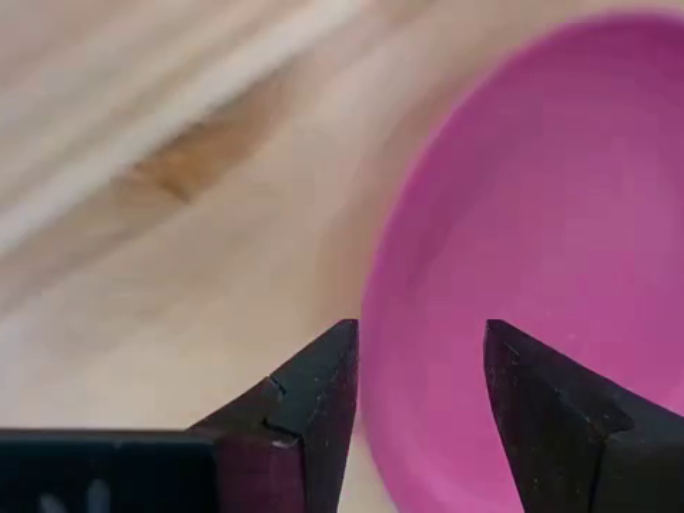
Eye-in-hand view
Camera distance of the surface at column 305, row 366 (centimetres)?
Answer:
7.8 centimetres
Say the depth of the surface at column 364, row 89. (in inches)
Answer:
5.5 inches
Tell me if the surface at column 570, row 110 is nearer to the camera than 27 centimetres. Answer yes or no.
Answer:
yes
